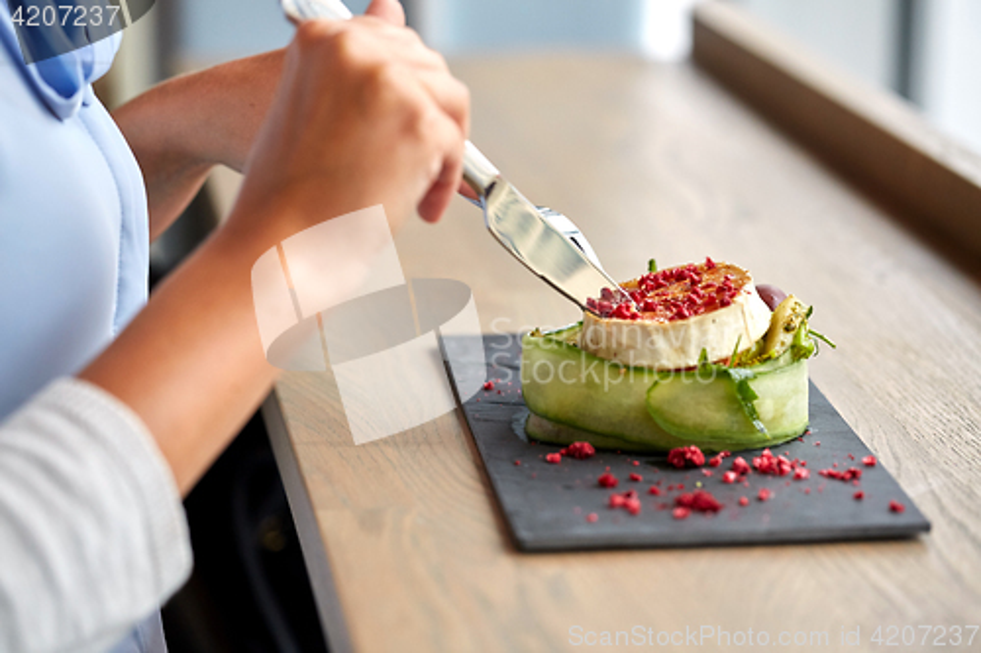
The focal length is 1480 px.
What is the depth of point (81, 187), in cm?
54.8
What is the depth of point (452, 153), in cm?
49.2
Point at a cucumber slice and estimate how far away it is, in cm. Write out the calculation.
Position in the image: (656, 401)
Endpoints: (522, 389), (807, 412)
Size in the image = √((807 − 522)² + (412 − 389)²) = 286 px
Actual size ≈ 11.4 cm
Distance from the camera = focal length × actual size ÷ size in the image = 1480 × 11.4 ÷ 286 = 59.0 cm
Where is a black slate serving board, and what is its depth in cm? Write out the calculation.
Position in the image: (579, 493)
Endpoints: (477, 446), (929, 524)
Size in the image = √((929 − 477)² + (524 − 446)²) = 459 px
Actual size ≈ 16.9 cm
Distance from the camera = focal length × actual size ÷ size in the image = 1480 × 16.9 ÷ 459 = 54.5 cm
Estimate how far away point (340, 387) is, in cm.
66.3
